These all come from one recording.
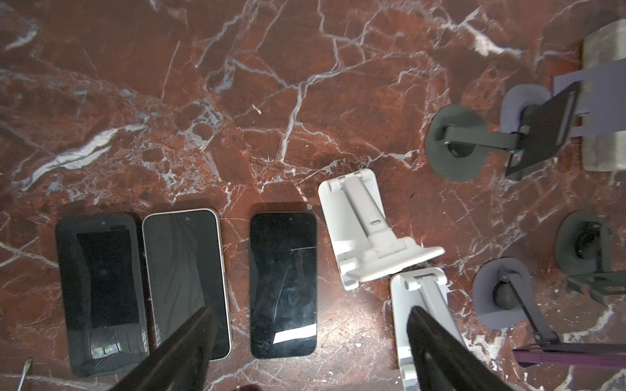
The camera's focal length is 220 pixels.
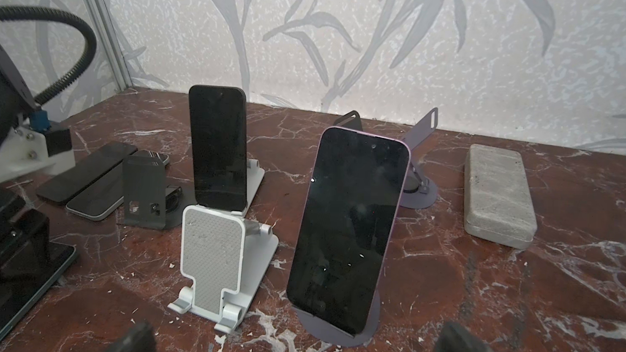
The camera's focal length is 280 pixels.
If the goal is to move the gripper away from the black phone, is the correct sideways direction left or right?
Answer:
right
